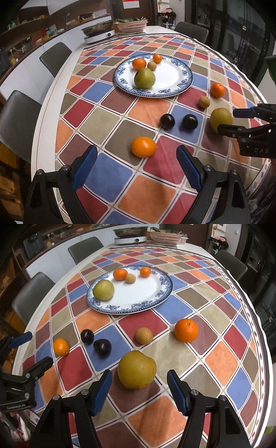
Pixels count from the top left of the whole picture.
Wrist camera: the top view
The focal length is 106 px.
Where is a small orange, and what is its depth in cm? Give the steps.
Pixel: (143, 147)
Edge pixels: (130, 147), (156, 147)
Apparent size = 156 − 130 = 26 px
Real size ≈ 3.8 cm
Depth = focal length × real size ÷ apparent size = 106 × 3.8 ÷ 26 = 15.5 cm
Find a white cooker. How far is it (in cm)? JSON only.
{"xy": [99, 33], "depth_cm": 54.0}
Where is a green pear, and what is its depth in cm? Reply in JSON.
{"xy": [144, 78], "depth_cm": 20.7}
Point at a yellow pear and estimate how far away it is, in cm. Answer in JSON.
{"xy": [221, 119], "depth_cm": 13.8}
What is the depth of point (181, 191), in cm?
12.1
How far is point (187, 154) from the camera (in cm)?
8.9
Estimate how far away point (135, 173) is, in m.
0.15
